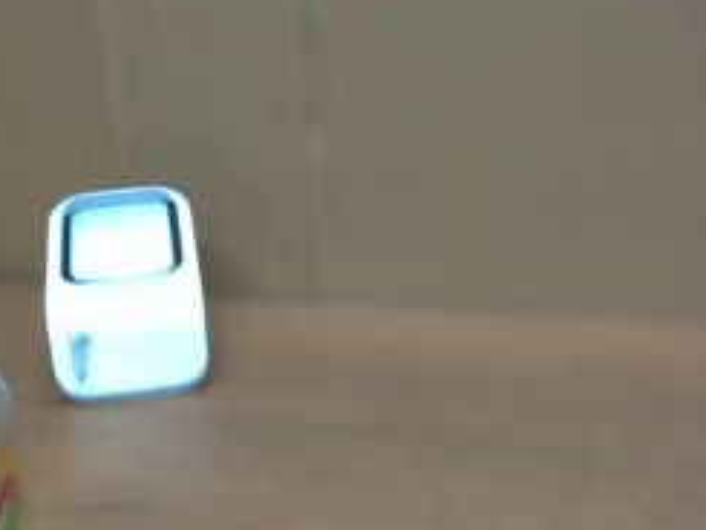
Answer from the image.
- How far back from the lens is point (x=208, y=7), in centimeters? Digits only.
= 61
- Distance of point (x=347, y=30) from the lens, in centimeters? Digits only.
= 59
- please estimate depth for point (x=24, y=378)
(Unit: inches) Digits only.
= 22
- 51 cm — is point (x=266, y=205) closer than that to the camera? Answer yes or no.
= no
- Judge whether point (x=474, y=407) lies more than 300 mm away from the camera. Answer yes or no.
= yes
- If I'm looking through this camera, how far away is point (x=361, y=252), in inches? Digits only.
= 25
